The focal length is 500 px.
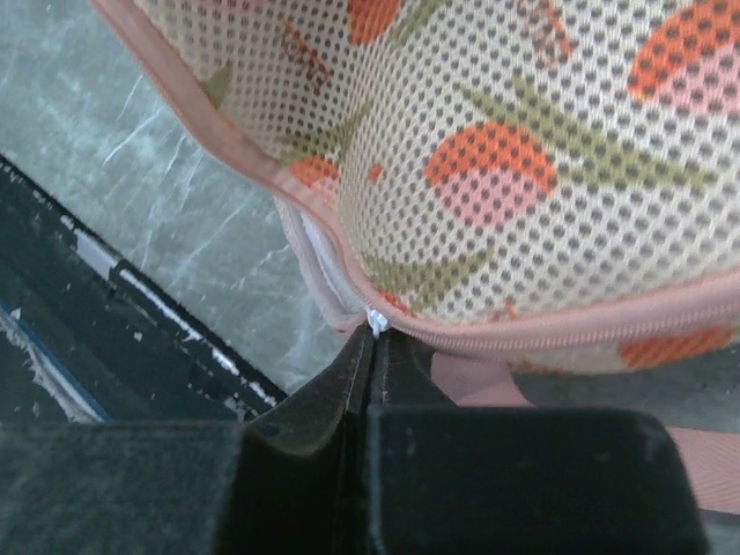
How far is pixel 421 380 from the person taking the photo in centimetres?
9.8

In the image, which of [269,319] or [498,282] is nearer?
[498,282]

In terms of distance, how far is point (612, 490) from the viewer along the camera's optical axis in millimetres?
30

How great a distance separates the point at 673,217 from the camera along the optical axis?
8.7 centimetres

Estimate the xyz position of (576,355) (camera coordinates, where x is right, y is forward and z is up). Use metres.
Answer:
(0.043, 0.102, -0.016)

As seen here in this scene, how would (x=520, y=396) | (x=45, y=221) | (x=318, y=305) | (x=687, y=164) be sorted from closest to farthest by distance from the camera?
(x=687, y=164), (x=520, y=396), (x=318, y=305), (x=45, y=221)

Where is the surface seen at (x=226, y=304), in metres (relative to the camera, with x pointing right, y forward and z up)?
(-0.056, 0.200, -0.011)

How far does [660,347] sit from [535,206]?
3.7 cm

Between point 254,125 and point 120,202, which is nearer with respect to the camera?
point 254,125

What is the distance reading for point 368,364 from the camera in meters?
0.110

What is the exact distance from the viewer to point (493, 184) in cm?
10.5

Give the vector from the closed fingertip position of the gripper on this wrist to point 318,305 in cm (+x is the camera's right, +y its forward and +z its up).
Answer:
(-2.1, 2.5, 0.8)

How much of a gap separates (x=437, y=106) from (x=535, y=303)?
0.049 meters

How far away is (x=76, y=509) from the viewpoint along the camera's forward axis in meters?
0.031

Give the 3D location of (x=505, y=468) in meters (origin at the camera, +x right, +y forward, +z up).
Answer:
(0.009, 0.031, -0.012)

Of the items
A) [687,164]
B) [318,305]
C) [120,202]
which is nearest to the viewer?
[687,164]

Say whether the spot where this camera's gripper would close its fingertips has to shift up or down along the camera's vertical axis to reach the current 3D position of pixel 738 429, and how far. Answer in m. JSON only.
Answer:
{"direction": "down", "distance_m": 0.020}

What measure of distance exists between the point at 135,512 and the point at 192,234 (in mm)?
191

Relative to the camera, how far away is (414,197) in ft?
0.385

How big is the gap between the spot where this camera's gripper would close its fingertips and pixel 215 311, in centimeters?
8.3

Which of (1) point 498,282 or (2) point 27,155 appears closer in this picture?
(1) point 498,282

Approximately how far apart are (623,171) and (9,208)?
300 mm

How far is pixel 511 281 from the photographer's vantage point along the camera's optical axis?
10.3cm

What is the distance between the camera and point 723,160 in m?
0.083

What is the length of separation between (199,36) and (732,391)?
159 millimetres

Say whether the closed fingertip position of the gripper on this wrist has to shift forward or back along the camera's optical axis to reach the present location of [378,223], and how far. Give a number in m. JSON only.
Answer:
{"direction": "back", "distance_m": 0.024}

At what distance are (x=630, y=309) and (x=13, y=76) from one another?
32.6cm
